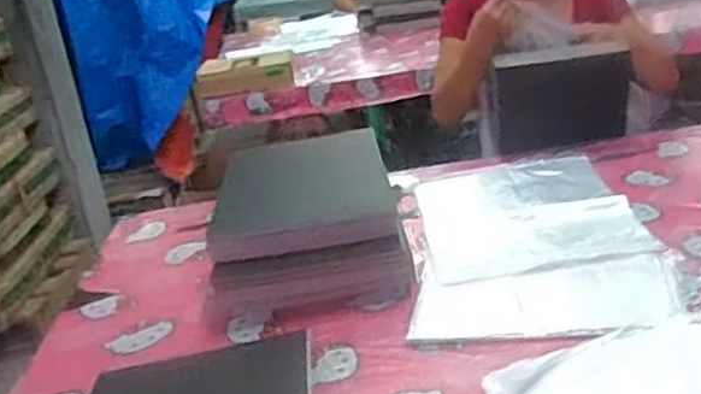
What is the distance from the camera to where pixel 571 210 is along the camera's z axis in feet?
4.036

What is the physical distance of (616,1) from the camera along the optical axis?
5.377 ft

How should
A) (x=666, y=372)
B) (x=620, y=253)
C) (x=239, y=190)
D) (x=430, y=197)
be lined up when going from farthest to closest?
(x=430, y=197) > (x=239, y=190) > (x=620, y=253) > (x=666, y=372)

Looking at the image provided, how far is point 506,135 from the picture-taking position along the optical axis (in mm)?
1577

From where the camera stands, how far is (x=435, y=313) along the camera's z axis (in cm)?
101.3

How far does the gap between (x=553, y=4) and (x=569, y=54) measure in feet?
1.335

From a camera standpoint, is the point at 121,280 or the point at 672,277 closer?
the point at 672,277

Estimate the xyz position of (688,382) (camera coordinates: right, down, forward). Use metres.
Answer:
(0.351, 0.193, 0.794)

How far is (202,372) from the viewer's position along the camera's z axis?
0.939m

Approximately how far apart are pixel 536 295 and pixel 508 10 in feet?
2.514

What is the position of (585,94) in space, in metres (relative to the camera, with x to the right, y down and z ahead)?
(0.463, -0.201, 1.499)

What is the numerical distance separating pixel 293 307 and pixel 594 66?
29.77 inches

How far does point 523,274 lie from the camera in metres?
1.077

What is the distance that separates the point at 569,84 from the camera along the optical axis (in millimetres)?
1497

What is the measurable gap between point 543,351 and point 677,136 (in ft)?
2.656

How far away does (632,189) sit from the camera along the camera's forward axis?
51.53 inches

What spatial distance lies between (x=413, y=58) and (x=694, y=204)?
4.963 feet

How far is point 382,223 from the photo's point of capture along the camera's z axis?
113.8 cm

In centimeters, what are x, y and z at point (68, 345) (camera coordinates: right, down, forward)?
(-37.2, 19.6, 112.7)

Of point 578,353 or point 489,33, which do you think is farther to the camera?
point 489,33

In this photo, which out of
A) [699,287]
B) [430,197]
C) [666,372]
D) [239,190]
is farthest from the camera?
[430,197]

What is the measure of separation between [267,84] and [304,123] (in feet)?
0.534

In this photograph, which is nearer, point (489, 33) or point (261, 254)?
point (261, 254)
